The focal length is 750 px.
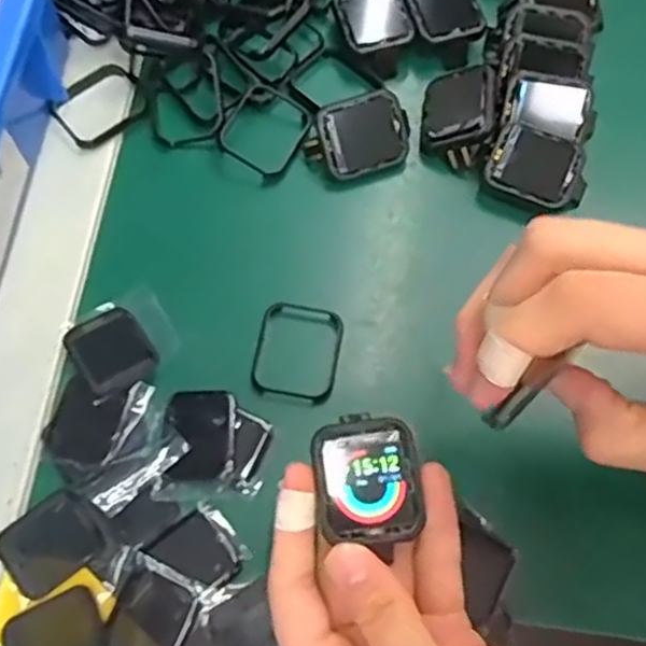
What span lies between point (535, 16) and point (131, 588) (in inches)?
12.94

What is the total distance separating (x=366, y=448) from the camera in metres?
0.26

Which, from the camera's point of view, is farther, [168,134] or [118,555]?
[168,134]

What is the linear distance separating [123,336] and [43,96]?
0.445 feet

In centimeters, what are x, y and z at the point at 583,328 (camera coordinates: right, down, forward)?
(6.8, 0.2, 19.9)

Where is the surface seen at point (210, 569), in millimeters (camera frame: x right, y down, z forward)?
(-46, 101, 301)

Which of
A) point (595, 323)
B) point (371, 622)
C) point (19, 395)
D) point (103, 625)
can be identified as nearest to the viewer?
point (595, 323)

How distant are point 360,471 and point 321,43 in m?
0.25

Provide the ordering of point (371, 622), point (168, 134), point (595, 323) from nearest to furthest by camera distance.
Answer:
point (595, 323) < point (371, 622) < point (168, 134)

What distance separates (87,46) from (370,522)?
0.958 feet

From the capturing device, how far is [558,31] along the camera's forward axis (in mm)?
378

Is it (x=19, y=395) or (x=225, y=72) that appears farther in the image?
(x=225, y=72)

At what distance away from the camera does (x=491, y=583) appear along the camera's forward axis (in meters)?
0.31

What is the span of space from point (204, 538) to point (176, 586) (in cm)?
2.2

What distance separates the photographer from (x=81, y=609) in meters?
0.29

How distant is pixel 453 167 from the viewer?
1.238 feet

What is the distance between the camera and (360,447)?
26.4 cm

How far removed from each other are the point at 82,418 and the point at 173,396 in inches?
1.58

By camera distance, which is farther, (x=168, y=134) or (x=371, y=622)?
(x=168, y=134)

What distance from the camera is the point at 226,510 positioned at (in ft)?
1.02

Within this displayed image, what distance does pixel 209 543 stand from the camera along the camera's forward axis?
0.31 meters

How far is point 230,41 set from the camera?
1.299 ft

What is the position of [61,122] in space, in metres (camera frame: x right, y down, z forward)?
(-0.131, -0.100, 0.377)
